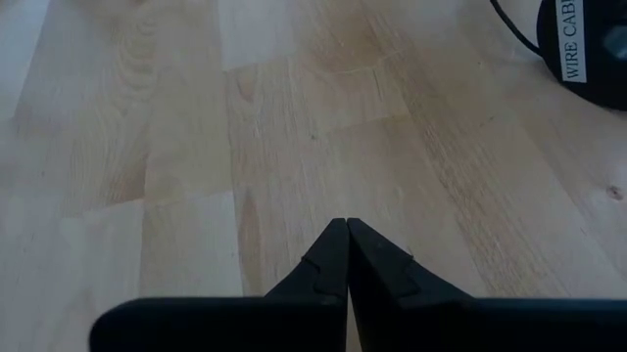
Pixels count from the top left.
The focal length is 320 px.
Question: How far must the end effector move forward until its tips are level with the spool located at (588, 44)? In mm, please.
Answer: 44 millimetres

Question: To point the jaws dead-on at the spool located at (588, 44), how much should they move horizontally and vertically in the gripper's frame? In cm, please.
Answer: right by 9.9 centimetres, up by 6.2 centimetres

